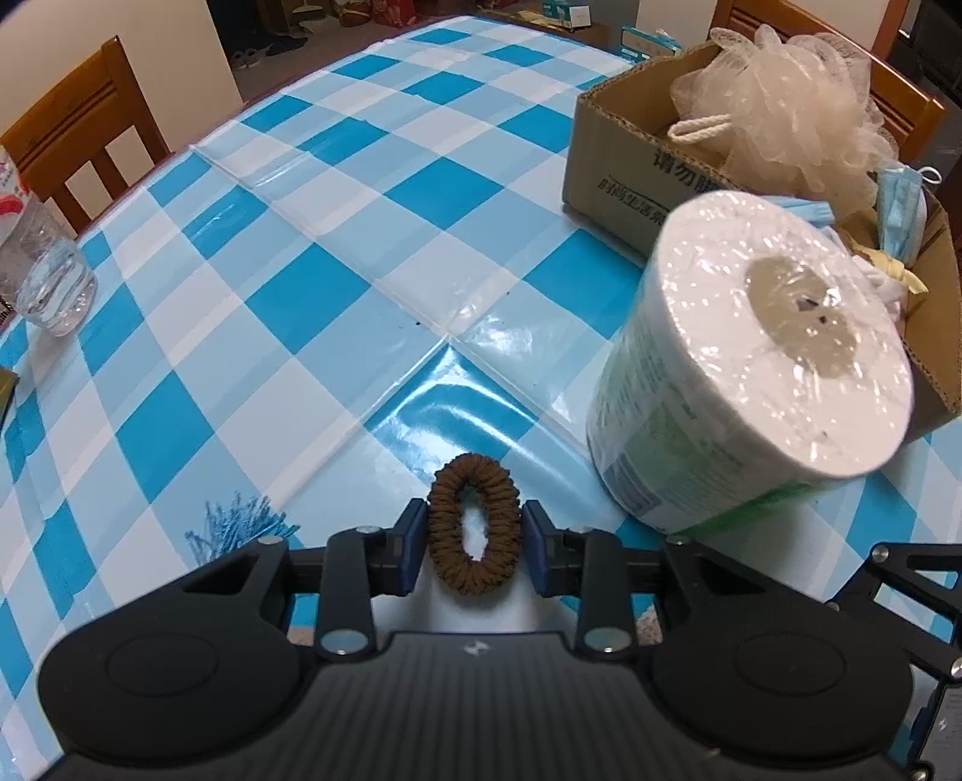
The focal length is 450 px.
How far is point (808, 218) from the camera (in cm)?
17.3
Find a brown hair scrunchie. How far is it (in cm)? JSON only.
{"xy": [469, 576], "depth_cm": 15.1}
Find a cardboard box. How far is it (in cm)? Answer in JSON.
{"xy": [626, 175], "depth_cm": 19.7}
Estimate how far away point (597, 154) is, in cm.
19.9
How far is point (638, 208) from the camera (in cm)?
20.6
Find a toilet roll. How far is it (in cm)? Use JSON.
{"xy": [756, 370], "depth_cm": 9.5}
